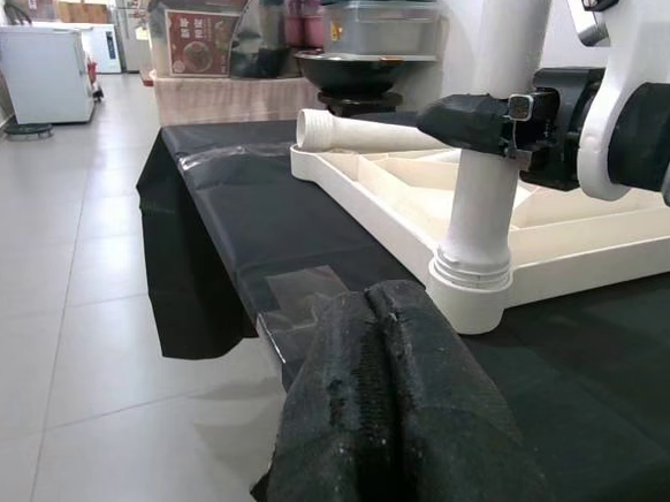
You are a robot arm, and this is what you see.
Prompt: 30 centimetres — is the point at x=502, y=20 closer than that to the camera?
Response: Yes

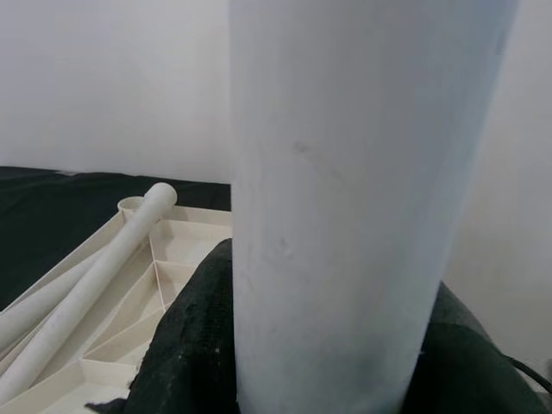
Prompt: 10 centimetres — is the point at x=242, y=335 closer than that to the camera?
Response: Yes

